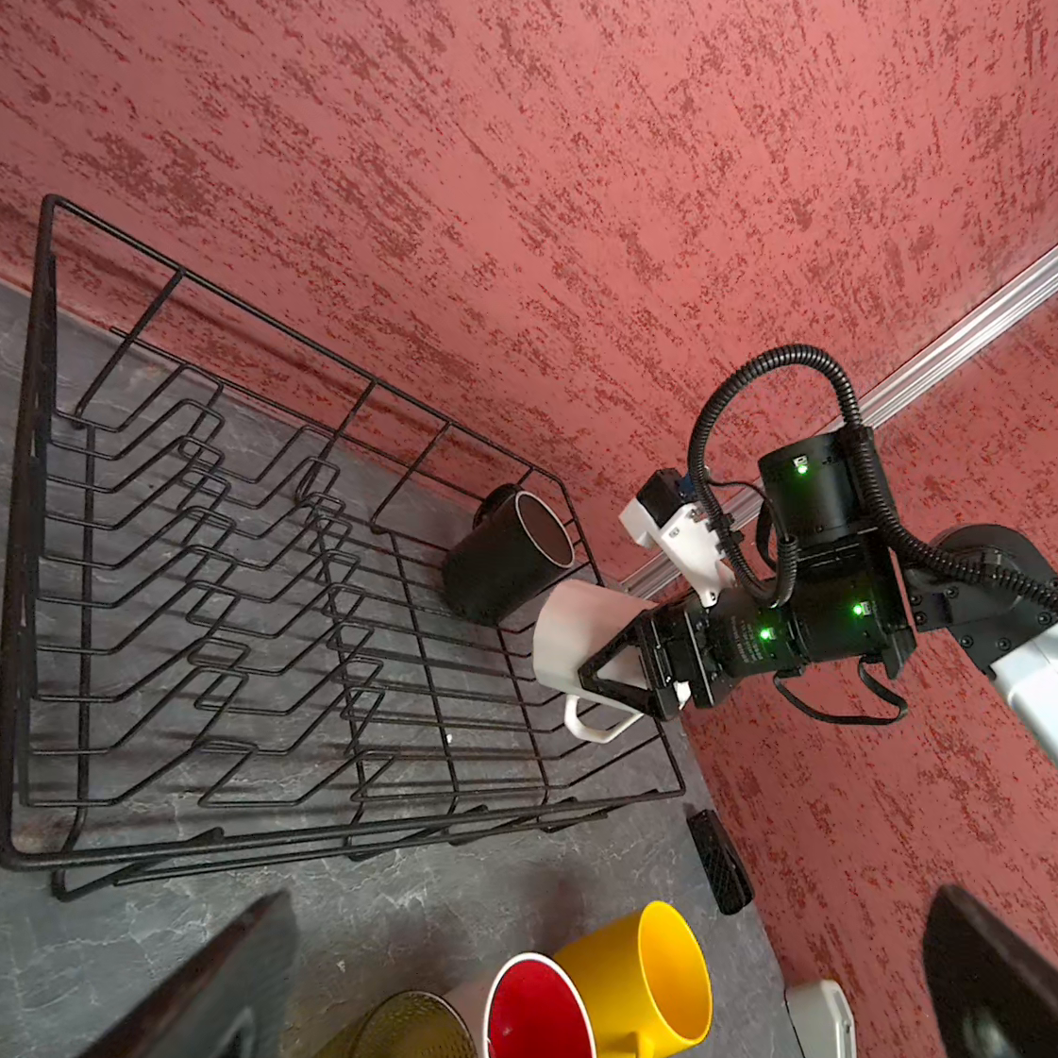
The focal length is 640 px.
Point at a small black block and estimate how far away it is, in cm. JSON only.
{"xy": [723, 861], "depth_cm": 72.7}
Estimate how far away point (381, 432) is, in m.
0.655
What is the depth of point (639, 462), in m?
0.837
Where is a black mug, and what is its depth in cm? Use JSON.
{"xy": [506, 568], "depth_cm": 56.4}
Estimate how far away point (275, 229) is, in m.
0.480
